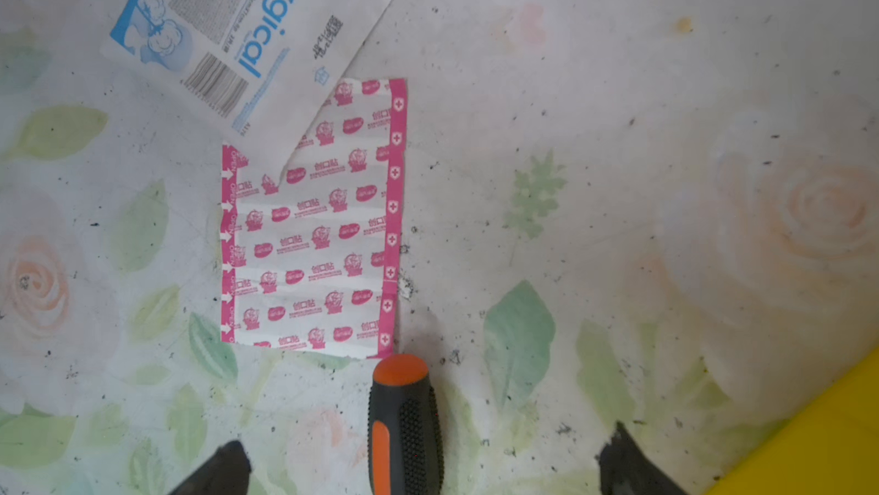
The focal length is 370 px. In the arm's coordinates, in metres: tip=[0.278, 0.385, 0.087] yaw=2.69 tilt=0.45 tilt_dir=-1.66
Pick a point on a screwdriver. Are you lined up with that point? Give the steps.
Screwdriver: pixel (404, 417)
Where the gripper would land: (449, 358)
Offset right in the image ≈ -0.015 m
Offset up in the image ≈ -0.013 m
Image right, in the arm's axes = (cos(yaw), sin(yaw)) = (cos(2.69), sin(2.69)) = (-0.900, 0.436)
Image up, in the arm's axes = (-sin(yaw), cos(yaw)) = (-0.436, -0.900)
Move = offset right · image right + offset up · image up = -0.015 · (-0.900, 0.436) + (-0.013) · (-0.436, -0.900) = (0.019, 0.005) m
Target = tip + move = (0.278, 0.385) + (0.019, 0.005) = (0.297, 0.390) m
Length of the move = √(0.019² + 0.005²) = 0.01965 m
Lined up (within 0.02 m)? 0.01965 < 0.02, so yes
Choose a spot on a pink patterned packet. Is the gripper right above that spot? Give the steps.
Pink patterned packet: pixel (309, 232)
Where the gripper would land: (449, 358)
Offset right in the image ≈ -0.064 m
Offset up in the image ≈ 0.052 m
Image right, in the arm's axes = (cos(yaw), sin(yaw)) = (cos(2.69), sin(2.69)) = (-0.900, 0.436)
Image up, in the arm's axes = (-sin(yaw), cos(yaw)) = (-0.436, -0.900)
Move = offset right · image right + offset up · image up = -0.064 · (-0.900, 0.436) + 0.052 · (-0.436, -0.900) = (0.035, -0.075) m
Target = tip + move = (0.278, 0.385) + (0.035, -0.075) = (0.313, 0.310) m
Length of the move = √(0.035² + (-0.075)²) = 0.083 m
Lined up (within 0.02 m)? 0.083 ≥ 0.02, so no
